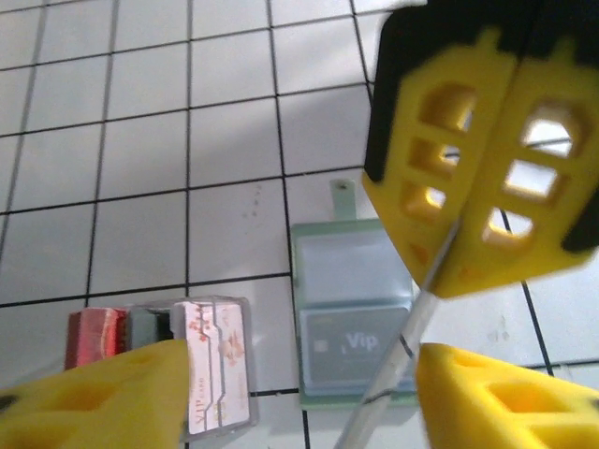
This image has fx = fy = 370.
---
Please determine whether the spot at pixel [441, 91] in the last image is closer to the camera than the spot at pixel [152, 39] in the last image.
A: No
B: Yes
B: Yes
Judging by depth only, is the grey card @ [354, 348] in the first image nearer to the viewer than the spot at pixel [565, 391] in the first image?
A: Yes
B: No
B: No
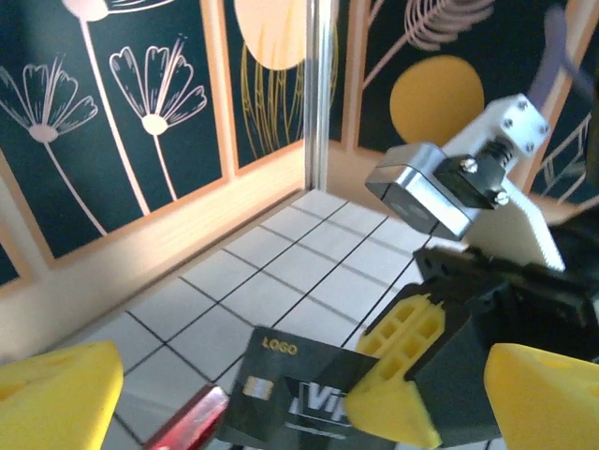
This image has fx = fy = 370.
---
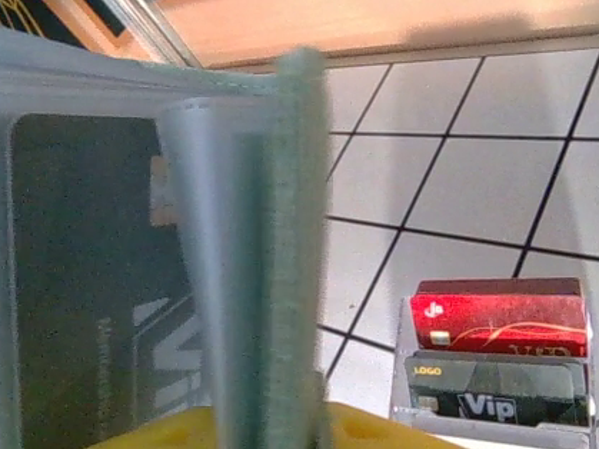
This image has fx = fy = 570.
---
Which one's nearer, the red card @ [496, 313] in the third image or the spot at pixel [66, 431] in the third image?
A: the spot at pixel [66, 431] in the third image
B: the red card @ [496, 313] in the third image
A: the spot at pixel [66, 431] in the third image
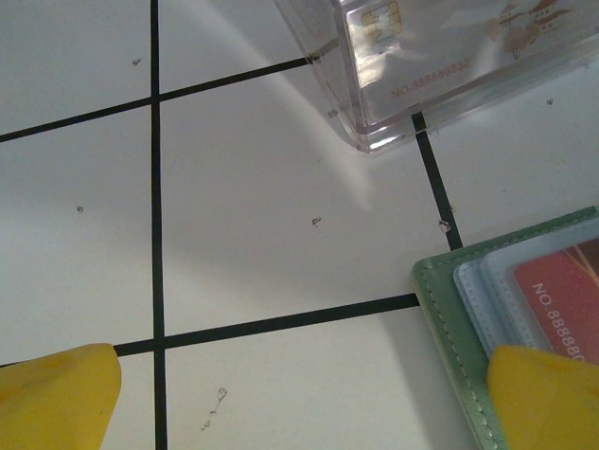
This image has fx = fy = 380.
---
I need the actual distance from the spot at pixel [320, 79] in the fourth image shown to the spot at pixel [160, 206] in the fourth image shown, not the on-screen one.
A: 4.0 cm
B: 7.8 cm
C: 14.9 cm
B: 7.8 cm
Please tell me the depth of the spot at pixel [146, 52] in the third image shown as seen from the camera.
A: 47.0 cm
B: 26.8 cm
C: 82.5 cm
C: 82.5 cm
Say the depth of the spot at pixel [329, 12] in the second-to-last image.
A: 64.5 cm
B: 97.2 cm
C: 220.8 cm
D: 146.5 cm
A: 64.5 cm
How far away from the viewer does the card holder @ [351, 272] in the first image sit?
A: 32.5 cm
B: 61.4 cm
A: 32.5 cm
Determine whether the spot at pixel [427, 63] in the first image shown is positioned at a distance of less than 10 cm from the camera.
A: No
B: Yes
B: Yes
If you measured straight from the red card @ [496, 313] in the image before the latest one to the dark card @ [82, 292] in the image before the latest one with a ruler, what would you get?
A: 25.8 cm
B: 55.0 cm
A: 25.8 cm
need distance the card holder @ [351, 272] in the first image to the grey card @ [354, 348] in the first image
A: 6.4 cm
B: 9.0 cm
A: 6.4 cm
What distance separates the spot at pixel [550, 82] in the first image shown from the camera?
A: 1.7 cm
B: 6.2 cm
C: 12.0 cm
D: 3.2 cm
B: 6.2 cm
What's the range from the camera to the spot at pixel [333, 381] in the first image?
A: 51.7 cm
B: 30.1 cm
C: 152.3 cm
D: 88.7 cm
B: 30.1 cm
